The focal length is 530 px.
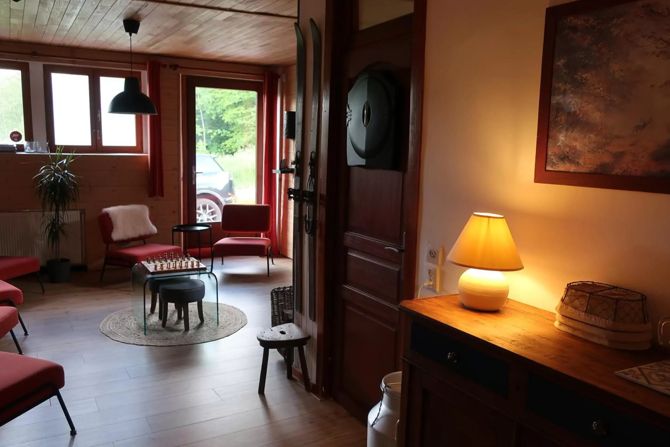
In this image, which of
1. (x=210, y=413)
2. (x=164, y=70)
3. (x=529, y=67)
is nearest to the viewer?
(x=529, y=67)

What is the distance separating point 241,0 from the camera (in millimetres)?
3799

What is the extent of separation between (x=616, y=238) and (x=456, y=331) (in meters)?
0.58

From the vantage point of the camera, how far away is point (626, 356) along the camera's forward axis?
1.47 metres

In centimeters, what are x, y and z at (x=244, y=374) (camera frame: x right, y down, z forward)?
(-61, 101, 355)

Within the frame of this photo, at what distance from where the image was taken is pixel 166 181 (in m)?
6.61

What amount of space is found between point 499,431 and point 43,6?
4368 mm

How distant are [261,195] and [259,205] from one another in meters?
0.77

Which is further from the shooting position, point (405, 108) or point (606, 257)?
point (405, 108)

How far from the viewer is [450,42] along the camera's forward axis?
87.5 inches

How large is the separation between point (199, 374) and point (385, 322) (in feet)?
4.86

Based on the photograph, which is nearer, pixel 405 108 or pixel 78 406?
pixel 405 108

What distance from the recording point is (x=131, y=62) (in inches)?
243

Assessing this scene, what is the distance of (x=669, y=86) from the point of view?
148cm

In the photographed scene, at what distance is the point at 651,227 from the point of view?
156 cm

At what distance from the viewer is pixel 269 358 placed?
3853 millimetres

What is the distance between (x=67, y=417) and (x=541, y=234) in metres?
2.48

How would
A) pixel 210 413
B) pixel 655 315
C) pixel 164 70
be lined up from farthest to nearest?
pixel 164 70, pixel 210 413, pixel 655 315

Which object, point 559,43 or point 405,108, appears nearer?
point 559,43

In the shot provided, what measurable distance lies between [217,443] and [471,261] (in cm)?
171

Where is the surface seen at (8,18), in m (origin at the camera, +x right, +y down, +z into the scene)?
(-2.80, -1.75, 4.54)

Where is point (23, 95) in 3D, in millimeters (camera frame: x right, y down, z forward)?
(-3433, -1413, 5848)

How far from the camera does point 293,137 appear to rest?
4024mm
